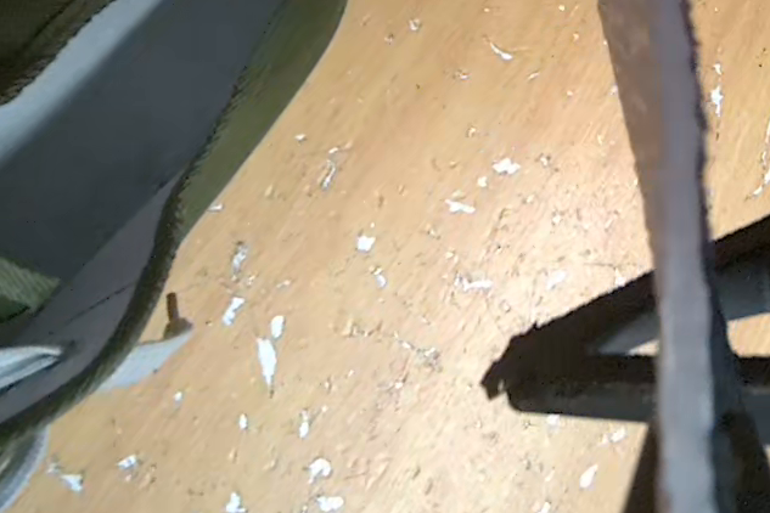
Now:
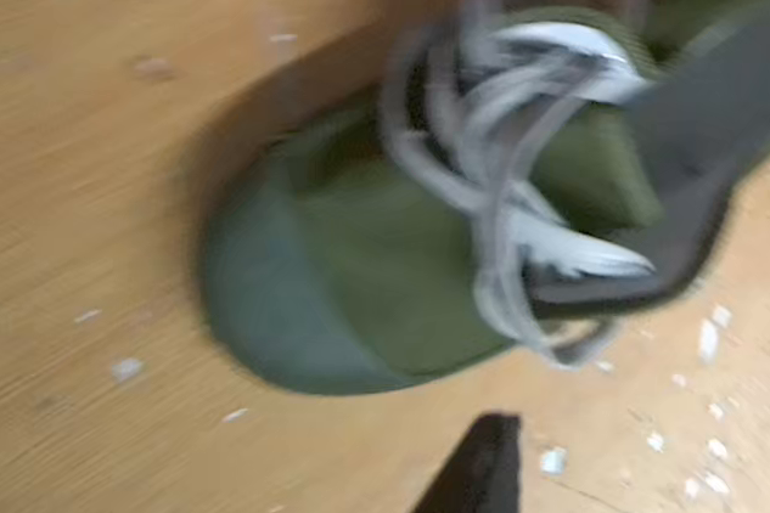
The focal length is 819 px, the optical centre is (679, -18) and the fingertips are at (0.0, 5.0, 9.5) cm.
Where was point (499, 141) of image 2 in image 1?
out of view
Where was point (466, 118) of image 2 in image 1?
out of view
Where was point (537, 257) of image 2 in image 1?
out of view
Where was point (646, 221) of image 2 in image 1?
[29, 299]
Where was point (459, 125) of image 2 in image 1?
out of view
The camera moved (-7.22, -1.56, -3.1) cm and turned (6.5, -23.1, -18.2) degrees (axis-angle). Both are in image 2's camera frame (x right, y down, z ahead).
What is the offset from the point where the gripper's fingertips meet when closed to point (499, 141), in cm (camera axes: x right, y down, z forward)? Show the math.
In image 1: out of view, so can't triangulate
Estimated depth: about 24.1 cm
Right of the camera: about -5.3 cm
Down from the camera: about 4.4 cm
From the fingertips = (right, down, depth) - fingertips = (-5.3, 4.4, 24.1) - (0.0, 5.0, 9.5) = (-5.3, -0.6, 14.6) cm
Is that point where the fingertips would close? no
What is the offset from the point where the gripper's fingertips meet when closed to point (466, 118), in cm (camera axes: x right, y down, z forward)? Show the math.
In image 1: out of view, so can't triangulate
Estimated depth: about 24.4 cm
Right of the camera: about -6.4 cm
Down from the camera: about 3.8 cm
From the fingertips = (right, down, depth) - fingertips = (-6.4, 3.8, 24.4) - (0.0, 5.0, 9.5) = (-6.4, -1.2, 14.9) cm
Is that point where the fingertips would close? no
